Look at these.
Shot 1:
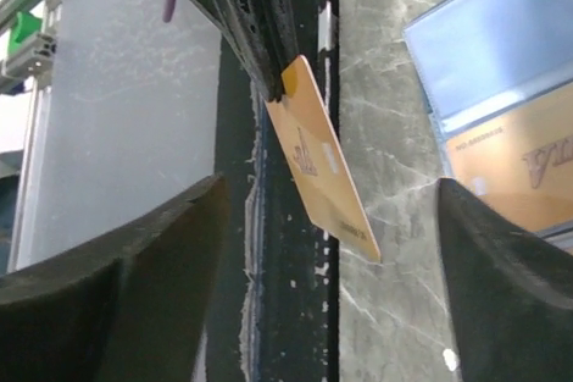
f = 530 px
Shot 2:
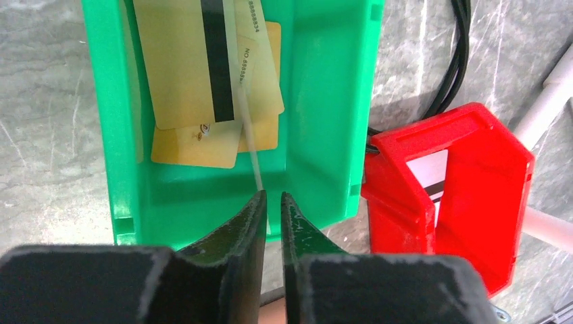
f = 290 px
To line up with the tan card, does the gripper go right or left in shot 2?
left
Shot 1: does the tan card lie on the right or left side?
right
